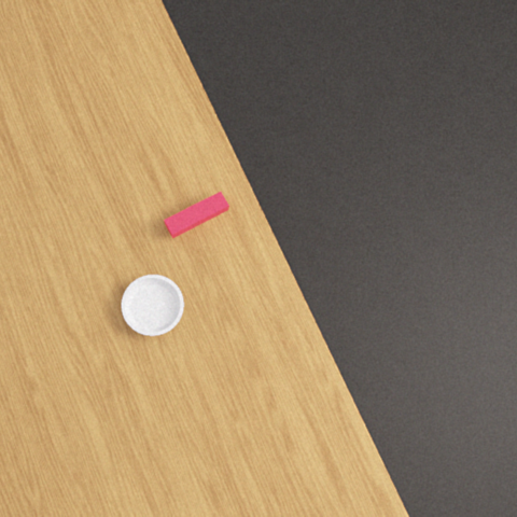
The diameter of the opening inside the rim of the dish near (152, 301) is 0.08 meters.
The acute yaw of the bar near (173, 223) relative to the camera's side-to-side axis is 30°.
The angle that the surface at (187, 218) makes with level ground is 1°.
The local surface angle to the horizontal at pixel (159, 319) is 0°.
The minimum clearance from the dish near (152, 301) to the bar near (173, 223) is 0.06 meters.
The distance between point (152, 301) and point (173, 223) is 0.11 meters.
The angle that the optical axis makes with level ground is 74°.
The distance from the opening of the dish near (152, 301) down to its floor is 0.01 meters.
